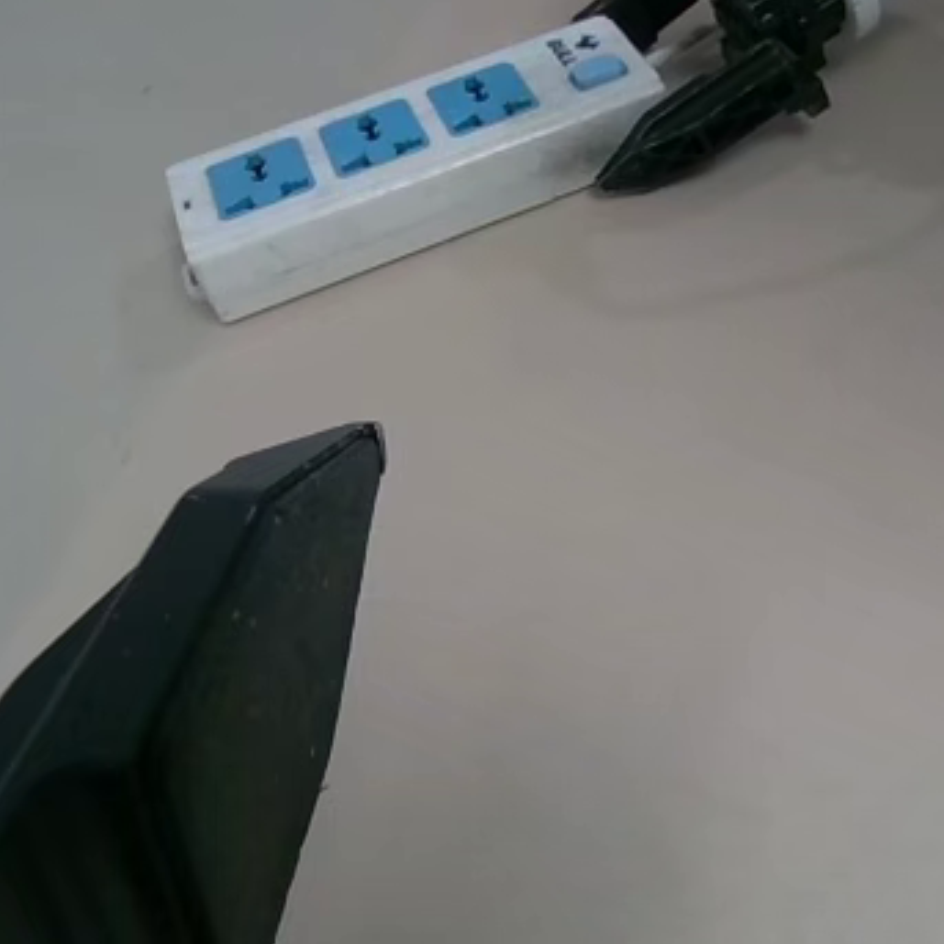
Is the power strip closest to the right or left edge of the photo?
left

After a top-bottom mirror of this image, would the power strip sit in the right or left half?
left

